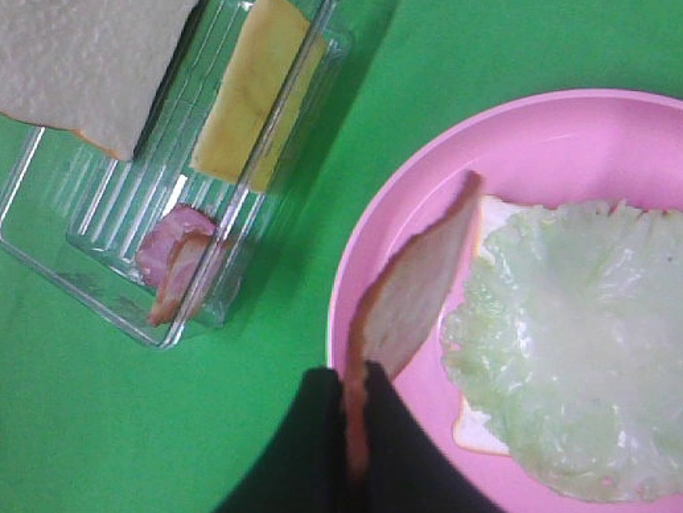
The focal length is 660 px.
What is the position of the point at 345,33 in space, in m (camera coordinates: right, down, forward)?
(0.002, -0.116, 0.342)

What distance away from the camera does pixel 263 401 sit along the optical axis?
33.8 cm

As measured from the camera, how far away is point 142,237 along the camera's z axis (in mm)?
374

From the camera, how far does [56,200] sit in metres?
0.398

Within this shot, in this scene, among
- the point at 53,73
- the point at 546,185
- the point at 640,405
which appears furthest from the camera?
the point at 53,73

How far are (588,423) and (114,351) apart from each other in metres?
0.252

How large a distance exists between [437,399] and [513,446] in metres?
0.039

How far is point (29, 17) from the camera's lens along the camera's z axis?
297 millimetres

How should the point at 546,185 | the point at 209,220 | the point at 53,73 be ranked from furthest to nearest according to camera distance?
the point at 209,220 → the point at 53,73 → the point at 546,185

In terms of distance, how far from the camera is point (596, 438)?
0.855ft

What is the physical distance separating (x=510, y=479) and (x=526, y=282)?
87 millimetres

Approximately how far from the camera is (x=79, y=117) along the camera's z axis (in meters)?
0.337

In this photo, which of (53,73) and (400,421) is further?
(53,73)

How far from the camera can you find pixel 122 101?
1.158 ft

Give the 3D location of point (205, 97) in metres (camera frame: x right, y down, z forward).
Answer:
(-0.076, -0.089, 0.367)

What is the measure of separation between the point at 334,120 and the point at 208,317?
0.399 feet

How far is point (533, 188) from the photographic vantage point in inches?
11.38

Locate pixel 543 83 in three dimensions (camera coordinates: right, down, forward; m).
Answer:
(0.093, -0.079, 0.305)

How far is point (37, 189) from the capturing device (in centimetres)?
40.3

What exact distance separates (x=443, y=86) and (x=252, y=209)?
115 millimetres

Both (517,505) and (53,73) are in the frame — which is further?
(53,73)

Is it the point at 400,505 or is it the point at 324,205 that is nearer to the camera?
the point at 400,505
